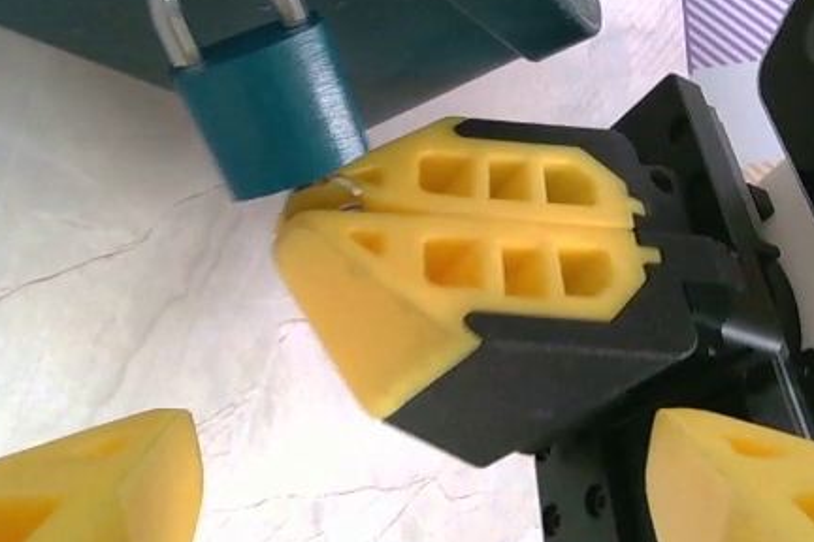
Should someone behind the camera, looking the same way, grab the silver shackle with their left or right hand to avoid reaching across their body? left
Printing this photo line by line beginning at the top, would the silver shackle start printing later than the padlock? no
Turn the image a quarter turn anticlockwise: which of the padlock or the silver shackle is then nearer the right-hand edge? the padlock
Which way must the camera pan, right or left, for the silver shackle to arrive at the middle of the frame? left
